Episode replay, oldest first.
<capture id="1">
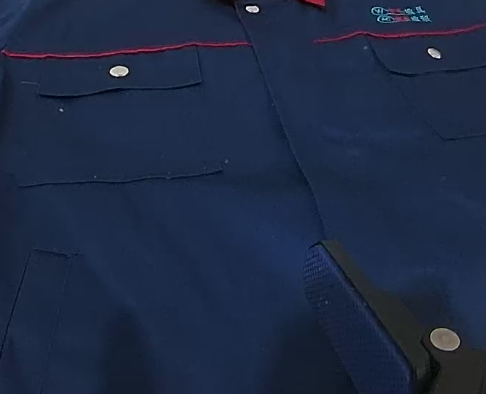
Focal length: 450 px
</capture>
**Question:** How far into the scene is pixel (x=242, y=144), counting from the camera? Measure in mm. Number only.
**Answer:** 290

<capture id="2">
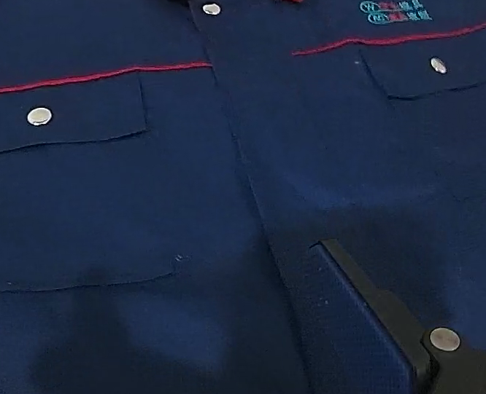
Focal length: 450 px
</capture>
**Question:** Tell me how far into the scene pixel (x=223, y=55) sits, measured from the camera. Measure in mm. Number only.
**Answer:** 285

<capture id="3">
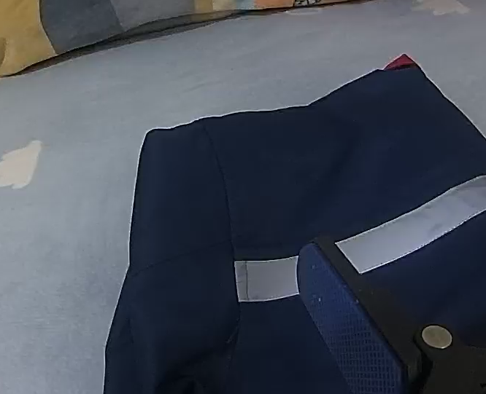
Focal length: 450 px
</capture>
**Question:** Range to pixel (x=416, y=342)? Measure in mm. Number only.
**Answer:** 83

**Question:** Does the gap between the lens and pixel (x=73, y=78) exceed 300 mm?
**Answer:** yes

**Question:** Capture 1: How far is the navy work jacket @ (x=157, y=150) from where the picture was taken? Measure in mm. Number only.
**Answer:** 282

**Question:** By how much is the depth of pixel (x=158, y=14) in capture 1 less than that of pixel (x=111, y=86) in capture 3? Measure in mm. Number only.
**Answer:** 168

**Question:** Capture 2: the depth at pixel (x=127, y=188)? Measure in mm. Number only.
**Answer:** 227

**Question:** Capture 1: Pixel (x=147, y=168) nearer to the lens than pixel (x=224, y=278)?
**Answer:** no

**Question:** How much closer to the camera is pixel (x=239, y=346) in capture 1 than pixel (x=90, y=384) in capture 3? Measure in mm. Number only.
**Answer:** 41

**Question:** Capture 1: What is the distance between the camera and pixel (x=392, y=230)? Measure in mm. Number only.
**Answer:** 253

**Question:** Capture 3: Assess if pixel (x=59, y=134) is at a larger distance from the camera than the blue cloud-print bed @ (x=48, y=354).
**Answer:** yes

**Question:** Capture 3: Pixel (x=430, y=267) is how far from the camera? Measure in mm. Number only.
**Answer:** 238

